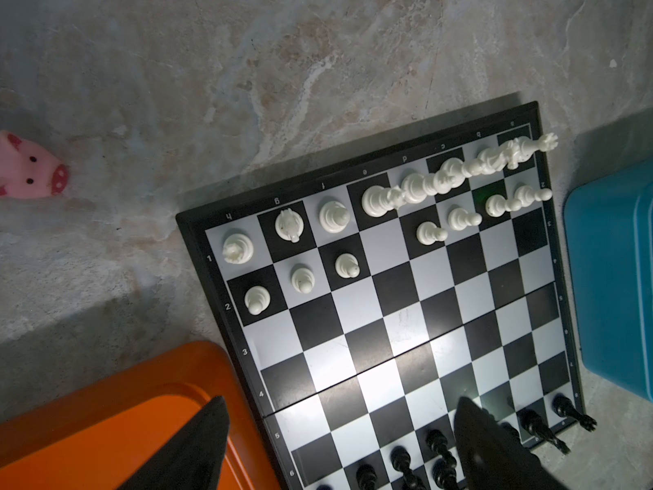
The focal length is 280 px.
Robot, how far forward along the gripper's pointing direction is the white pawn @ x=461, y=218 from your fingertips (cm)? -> 12.8 cm
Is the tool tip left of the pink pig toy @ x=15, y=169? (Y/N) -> N
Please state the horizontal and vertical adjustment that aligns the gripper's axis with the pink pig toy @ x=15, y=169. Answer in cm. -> left 16.7 cm, then up 6.0 cm
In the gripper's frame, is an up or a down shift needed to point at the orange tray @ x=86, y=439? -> down
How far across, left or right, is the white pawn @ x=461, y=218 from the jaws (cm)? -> right 9.1 cm
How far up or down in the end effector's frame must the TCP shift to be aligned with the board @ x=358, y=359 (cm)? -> down 7.3 cm
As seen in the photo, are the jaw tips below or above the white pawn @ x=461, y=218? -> below
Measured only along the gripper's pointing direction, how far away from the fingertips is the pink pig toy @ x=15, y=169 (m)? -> 0.087 m
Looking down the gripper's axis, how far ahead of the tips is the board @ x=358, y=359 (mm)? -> 90 mm
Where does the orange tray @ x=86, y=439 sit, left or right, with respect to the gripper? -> left
